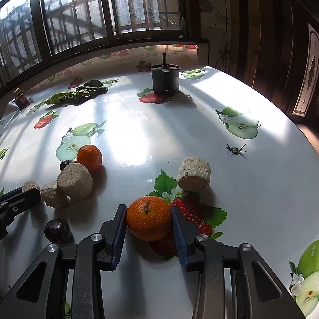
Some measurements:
Between pixel (255, 176) and the black pot at pixel (165, 79), the one more in the foreground is pixel (255, 176).
As far as I can tell, pixel (145, 74) is 41.6 cm from the camera.
From where the picture was taken, pixel (134, 289) is about 8.2 cm away.
Depth comparison of pixel (56, 118) and pixel (79, 171): the farther is pixel (56, 118).
From pixel (145, 74) to the black pot at pixel (165, 79) it is 18.6 cm.
